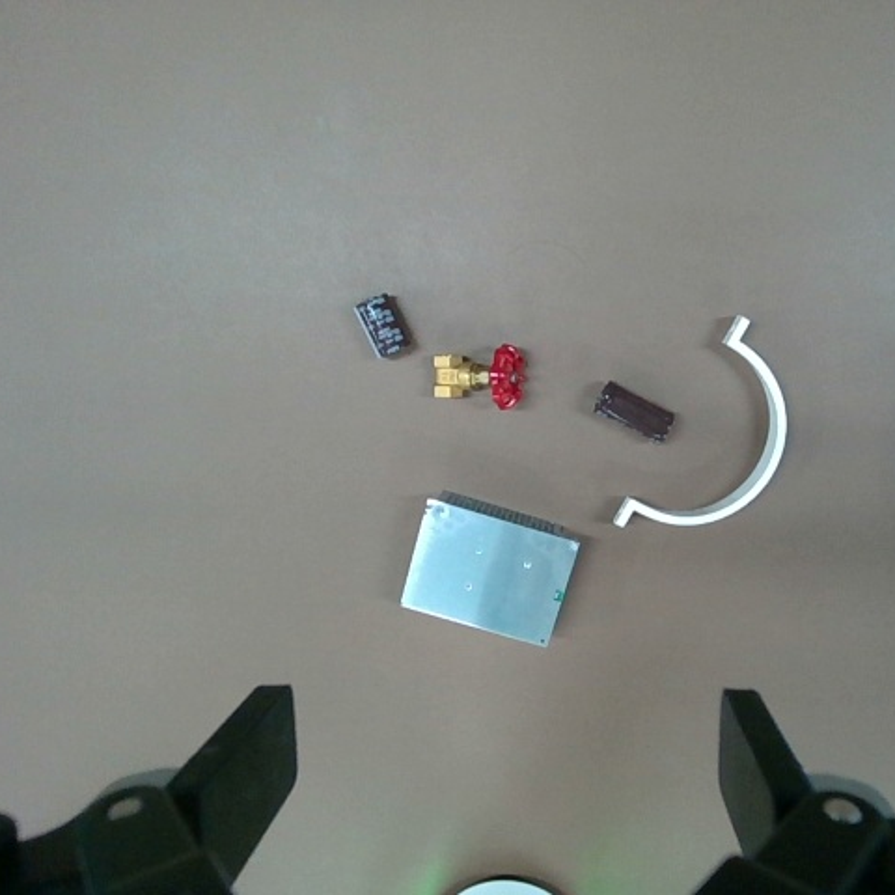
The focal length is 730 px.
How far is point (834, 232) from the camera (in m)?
0.582
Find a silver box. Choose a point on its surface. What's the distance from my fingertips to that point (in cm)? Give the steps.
Where the fingertips would meet: pixel (506, 728), depth ≈ 16.4 cm
Silver box: pixel (491, 567), depth ≈ 60.1 cm
Forward = object depth - fingertip depth = 60.1 - 16.4 = 43.7 cm
Right of the fingertips ≈ -4.0 cm
Down from the fingertips ≈ 3.1 cm
Straight-line distance = √(forward² + right² + down²) = √(43.7² + (-4.0)² + 3.1²) = 44.0 cm
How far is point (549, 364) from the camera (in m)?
0.608
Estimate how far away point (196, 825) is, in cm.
11.3
